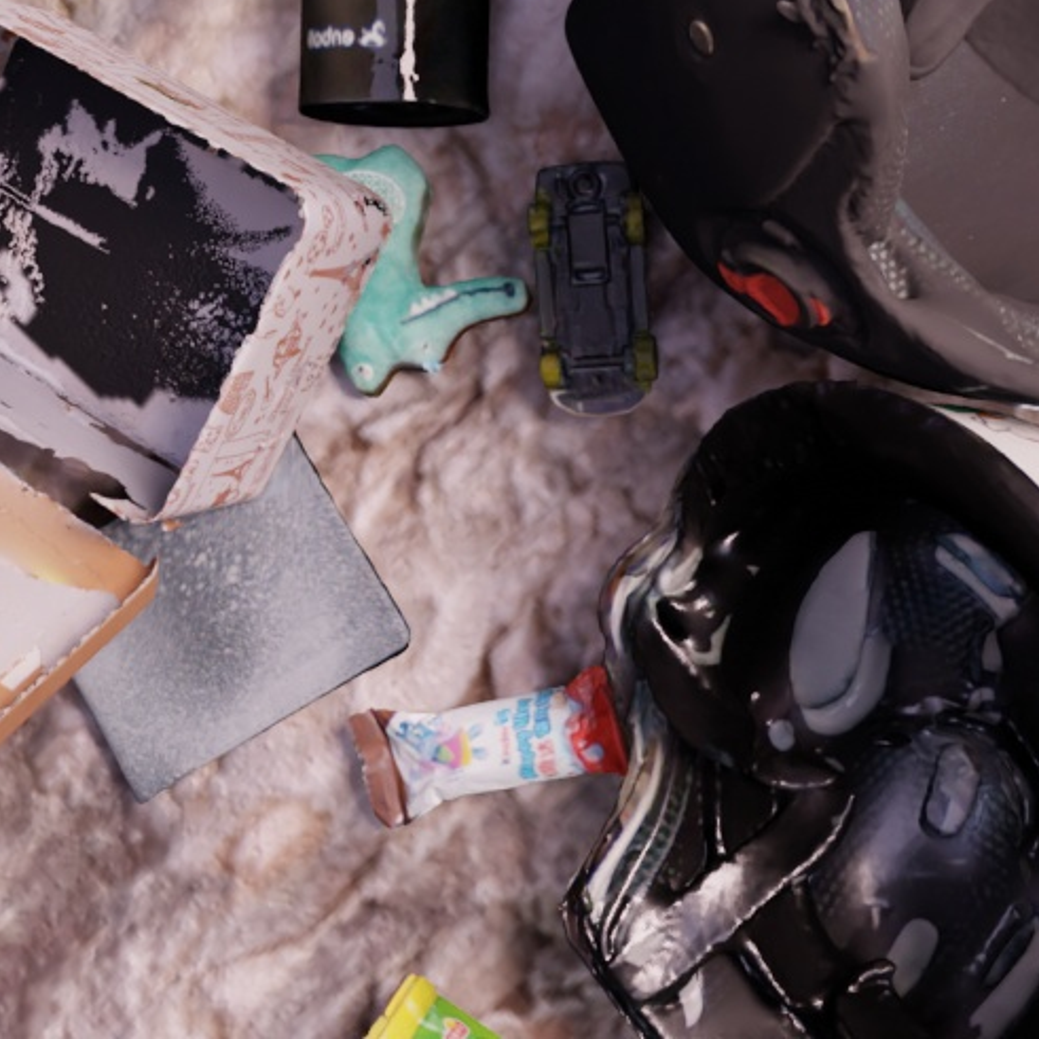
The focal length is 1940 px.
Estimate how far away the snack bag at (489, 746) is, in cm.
69.6
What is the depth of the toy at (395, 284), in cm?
70.7
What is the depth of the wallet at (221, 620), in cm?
71.7
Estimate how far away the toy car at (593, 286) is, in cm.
69.4
